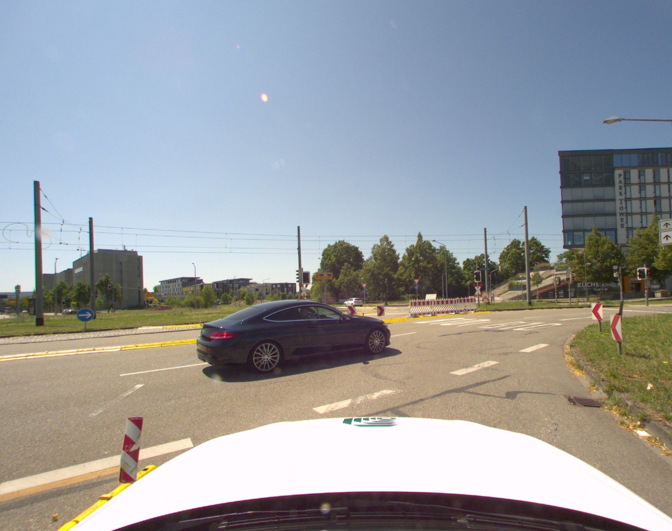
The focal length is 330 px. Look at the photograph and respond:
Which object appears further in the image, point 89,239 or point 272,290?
point 272,290

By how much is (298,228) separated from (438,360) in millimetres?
29164

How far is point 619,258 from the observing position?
153 feet

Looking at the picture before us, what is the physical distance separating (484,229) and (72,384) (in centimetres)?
3684

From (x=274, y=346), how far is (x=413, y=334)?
6229mm

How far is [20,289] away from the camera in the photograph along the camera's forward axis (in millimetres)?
50840

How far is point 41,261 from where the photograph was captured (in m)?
21.7

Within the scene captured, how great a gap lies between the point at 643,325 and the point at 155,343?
16429 mm

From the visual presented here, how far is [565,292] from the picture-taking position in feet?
197

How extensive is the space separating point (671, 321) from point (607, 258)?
44.6 metres

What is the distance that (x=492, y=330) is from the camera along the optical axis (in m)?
11.8

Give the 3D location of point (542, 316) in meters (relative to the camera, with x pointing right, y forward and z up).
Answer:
(11.88, 17.52, -2.85)

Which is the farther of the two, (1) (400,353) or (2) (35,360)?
(2) (35,360)

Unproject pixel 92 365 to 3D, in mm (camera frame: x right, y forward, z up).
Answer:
(-5570, 7929, -2302)

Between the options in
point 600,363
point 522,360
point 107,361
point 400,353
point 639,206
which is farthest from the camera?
point 639,206

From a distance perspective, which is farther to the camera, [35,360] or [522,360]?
[35,360]

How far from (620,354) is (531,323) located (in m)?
8.81

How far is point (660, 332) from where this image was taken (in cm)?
848

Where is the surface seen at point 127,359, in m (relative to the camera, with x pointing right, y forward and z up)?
(-5.07, 8.38, -2.31)

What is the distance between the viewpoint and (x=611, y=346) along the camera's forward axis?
21.3ft

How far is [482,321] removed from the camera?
620 inches

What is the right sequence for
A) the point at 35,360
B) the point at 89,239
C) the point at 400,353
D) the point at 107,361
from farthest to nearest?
1. the point at 89,239
2. the point at 35,360
3. the point at 107,361
4. the point at 400,353

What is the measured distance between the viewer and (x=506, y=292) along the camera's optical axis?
220 ft
